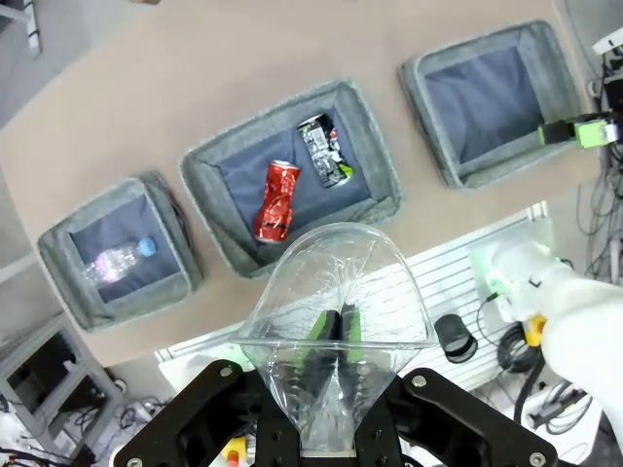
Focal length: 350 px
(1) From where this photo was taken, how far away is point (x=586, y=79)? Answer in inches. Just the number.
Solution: 50.5
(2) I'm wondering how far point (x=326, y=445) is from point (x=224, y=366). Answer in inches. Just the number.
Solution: 1.7
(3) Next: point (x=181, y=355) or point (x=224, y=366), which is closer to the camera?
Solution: point (x=224, y=366)
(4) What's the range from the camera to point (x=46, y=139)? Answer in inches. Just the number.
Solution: 21.3
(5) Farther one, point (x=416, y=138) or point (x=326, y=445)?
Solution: point (x=416, y=138)
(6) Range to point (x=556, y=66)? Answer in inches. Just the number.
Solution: 18.1
